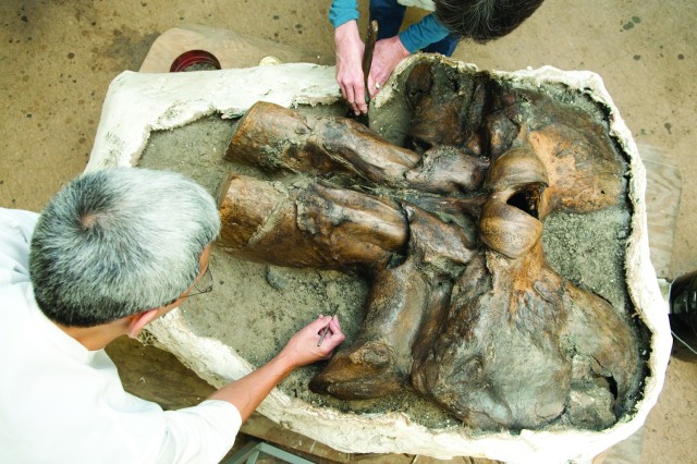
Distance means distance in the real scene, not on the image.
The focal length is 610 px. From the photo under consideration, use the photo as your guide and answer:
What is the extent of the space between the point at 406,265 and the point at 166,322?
992 mm

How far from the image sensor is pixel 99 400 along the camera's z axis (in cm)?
167

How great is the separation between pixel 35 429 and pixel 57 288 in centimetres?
39

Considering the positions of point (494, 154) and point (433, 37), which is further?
point (433, 37)

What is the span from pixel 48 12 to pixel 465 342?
3.65 meters

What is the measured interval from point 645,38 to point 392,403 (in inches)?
126

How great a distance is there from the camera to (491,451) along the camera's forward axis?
218 centimetres

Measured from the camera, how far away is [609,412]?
212 cm

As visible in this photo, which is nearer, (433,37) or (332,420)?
(332,420)

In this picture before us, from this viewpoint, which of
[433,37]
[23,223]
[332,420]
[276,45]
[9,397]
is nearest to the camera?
[9,397]

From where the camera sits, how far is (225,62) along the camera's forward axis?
3.38 metres

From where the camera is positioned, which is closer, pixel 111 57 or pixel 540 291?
pixel 540 291

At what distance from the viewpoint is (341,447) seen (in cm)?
254

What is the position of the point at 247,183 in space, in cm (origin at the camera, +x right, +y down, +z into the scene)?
(-36, -17, 219)

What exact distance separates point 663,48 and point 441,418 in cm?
317

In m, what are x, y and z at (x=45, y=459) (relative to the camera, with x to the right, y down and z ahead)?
(-0.78, 0.59, 1.58)

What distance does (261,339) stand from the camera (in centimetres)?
245

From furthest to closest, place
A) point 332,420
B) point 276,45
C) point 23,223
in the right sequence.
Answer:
point 276,45, point 332,420, point 23,223

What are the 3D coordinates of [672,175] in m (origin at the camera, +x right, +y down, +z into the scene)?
(1.75, -0.30, 3.31)

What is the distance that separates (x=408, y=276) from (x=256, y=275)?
2.23ft

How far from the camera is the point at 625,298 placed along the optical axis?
2.30 meters

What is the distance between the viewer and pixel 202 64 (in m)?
3.32

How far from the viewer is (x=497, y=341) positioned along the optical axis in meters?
1.99
